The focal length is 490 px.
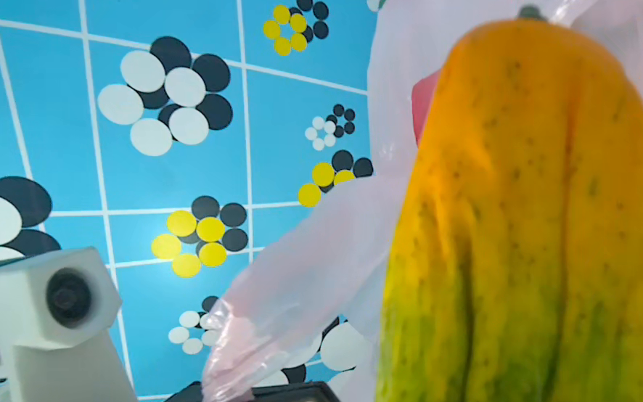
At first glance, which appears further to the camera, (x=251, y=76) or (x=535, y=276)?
(x=251, y=76)

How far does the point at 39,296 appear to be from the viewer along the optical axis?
0.673 ft

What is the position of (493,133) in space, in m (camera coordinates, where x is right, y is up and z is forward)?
(0.023, 0.009, 0.063)

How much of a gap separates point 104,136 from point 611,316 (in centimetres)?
56.2

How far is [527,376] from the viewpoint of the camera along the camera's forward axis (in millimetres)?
56

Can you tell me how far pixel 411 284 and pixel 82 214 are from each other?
1.843ft

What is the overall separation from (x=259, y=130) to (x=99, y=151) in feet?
0.490

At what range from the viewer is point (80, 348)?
8.81 inches

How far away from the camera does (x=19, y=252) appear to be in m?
0.570

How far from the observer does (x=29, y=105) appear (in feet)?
1.773

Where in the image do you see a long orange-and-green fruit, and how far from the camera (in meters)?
[522, 298], 0.058 meters

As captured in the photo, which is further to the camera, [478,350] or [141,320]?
[141,320]

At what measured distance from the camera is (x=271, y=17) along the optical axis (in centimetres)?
57.7

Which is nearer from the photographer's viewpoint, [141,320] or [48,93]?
[48,93]

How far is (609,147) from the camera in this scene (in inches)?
2.36

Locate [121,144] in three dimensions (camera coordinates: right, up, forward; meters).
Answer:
(-0.182, 0.047, 0.569)

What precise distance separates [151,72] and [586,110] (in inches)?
21.33

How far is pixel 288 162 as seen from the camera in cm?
62.2
